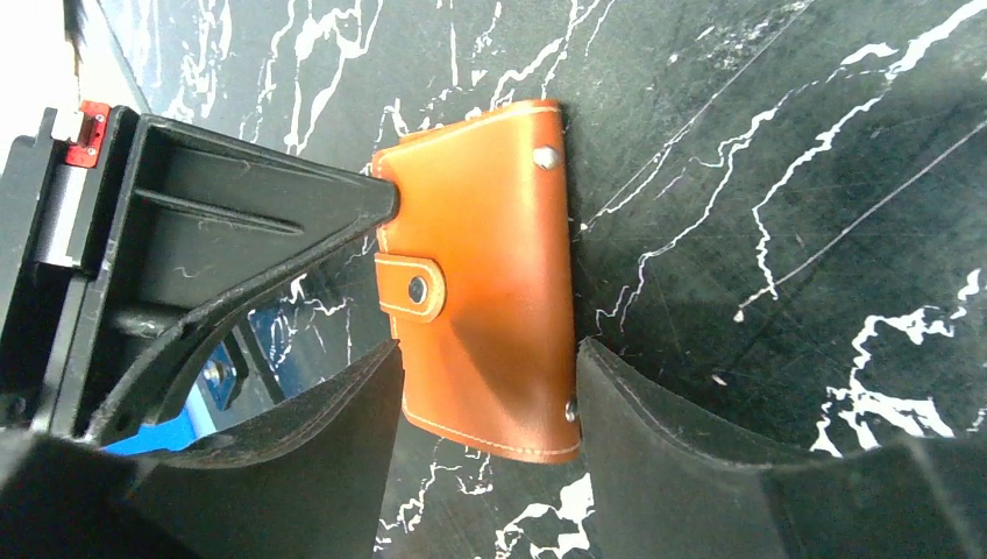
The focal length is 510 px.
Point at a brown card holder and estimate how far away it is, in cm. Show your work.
Position in the image: (474, 276)
Endpoints: (464, 121), (484, 450)
Apparent span = √((484 − 464)² + (450 − 121)²) = 330 px
Physical span ≈ 10.4 cm
Depth = focal length × physical span / apparent span = 510 × 10.4 / 330 = 16.1 cm
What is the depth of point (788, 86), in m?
0.105
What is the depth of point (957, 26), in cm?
8.7
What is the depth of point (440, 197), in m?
0.163
